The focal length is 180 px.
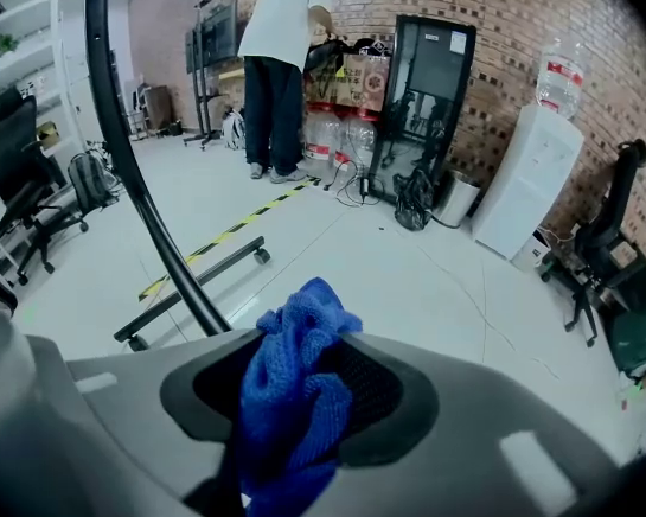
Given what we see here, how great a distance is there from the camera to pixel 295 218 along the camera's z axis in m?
0.824

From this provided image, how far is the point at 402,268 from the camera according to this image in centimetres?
69.4

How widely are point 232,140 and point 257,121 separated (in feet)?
3.092

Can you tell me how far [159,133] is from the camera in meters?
2.128

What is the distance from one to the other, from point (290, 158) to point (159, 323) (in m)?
1.008

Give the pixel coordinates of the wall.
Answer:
(543, 4)

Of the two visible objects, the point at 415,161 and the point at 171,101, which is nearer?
the point at 415,161

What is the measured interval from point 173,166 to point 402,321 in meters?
2.001

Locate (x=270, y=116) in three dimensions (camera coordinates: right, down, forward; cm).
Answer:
(-27.5, -79.6, 80.7)

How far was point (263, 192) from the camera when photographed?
961 millimetres

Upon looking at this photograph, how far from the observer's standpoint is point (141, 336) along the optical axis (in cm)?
36.3

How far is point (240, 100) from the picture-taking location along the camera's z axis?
1434mm

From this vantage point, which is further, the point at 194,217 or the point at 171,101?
the point at 171,101

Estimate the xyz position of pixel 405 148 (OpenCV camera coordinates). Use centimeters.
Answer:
(43.6, -54.4, 79.0)

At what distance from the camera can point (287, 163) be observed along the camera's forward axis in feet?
3.149

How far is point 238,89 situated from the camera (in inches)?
53.06

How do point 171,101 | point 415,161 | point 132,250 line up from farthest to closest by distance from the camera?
1. point 171,101
2. point 415,161
3. point 132,250

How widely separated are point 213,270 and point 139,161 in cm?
231.5
